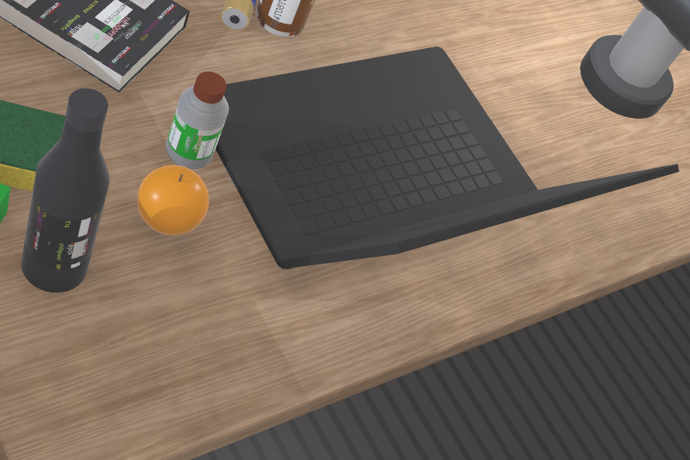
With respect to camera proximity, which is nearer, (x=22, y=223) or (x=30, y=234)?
(x=30, y=234)

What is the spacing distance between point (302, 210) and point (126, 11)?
0.977 ft

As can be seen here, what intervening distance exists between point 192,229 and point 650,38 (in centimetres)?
62.7

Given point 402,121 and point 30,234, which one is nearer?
point 30,234

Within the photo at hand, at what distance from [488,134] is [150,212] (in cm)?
44.0

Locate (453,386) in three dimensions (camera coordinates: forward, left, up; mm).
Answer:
(1968, -193, -277)

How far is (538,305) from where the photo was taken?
118.9cm

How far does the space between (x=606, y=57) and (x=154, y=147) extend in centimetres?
60.8

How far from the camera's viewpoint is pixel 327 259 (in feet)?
3.348

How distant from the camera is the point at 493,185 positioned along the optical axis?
1.253m

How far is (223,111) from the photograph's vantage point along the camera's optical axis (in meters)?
1.098

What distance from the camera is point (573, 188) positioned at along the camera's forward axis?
3.604ft

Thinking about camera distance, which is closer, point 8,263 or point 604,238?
point 8,263

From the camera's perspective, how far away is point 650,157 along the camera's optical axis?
1.385m

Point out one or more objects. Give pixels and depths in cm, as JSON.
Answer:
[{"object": "bottle", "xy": [67, 198], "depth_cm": 90.5}]

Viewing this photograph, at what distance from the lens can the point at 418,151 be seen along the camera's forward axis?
1.246 m

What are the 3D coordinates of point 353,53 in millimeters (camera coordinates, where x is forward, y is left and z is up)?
(1322, -10, 210)

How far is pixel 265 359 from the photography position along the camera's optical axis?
1.044 meters
